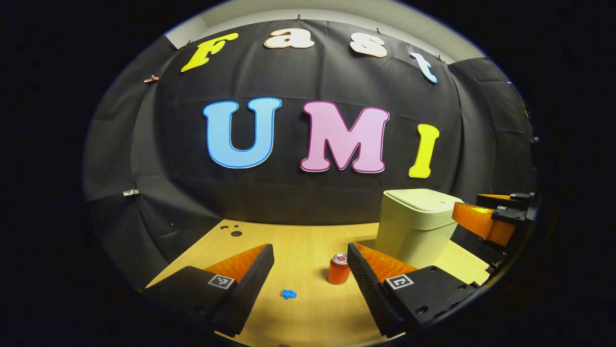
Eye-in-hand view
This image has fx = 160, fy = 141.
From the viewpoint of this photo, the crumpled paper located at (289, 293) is 29.9 centimeters away.
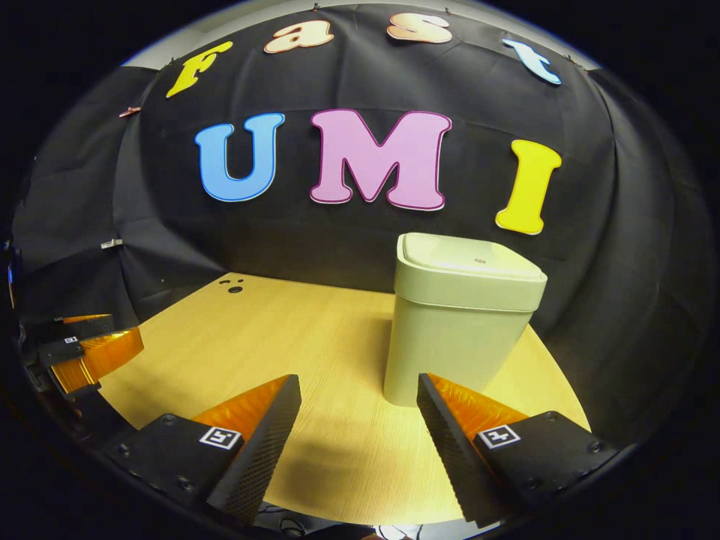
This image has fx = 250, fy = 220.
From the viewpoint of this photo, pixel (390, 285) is 77.0 centimeters away.
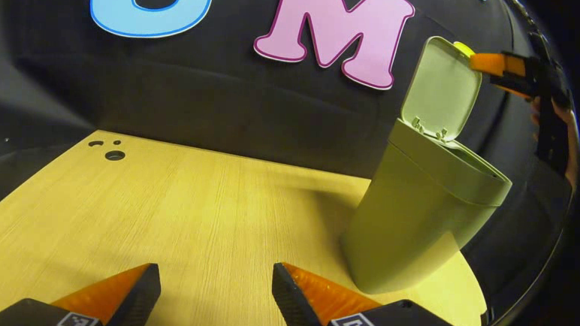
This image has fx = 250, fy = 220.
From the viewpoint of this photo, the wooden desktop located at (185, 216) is 40.3 centimeters away.
